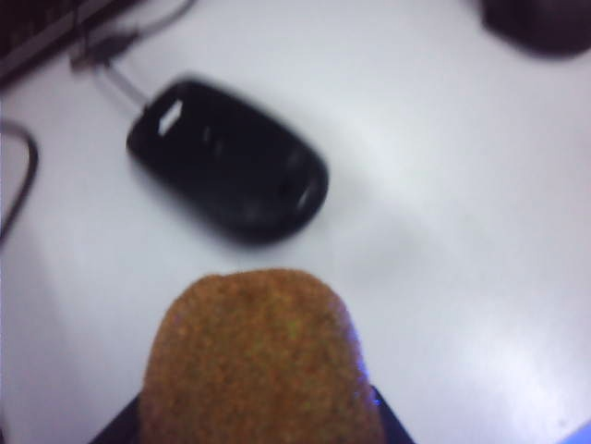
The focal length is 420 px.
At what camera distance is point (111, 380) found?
186 millimetres

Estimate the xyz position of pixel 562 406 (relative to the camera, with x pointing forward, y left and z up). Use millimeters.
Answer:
(162, -100, -71)

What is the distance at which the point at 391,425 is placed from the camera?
0.272 ft

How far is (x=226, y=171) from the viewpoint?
0.564ft

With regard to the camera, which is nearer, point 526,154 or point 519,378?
point 519,378

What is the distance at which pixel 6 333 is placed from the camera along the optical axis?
0.201m

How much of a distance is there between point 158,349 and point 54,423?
146 mm

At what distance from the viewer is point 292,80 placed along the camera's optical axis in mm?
237

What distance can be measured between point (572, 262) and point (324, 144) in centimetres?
12.6

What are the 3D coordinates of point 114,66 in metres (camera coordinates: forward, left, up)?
(0.257, 0.115, 0.096)

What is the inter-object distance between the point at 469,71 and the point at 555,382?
15.6 cm

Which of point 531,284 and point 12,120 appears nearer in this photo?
point 531,284

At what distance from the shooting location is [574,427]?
0.158 metres

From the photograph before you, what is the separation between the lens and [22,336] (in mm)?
199

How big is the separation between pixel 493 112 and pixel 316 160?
0.108 meters

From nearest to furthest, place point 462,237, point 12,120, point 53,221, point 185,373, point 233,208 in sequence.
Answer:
1. point 185,373
2. point 233,208
3. point 462,237
4. point 53,221
5. point 12,120

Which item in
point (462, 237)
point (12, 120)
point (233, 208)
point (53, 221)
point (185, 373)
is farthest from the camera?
point (12, 120)

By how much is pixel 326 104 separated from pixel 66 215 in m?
0.150

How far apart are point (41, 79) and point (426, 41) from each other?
233 mm

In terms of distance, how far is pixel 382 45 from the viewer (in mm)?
239

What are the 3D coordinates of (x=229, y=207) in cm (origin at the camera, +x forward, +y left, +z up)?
(16.5, 2.9, 0.6)

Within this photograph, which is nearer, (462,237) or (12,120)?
(462,237)

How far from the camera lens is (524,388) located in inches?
6.53
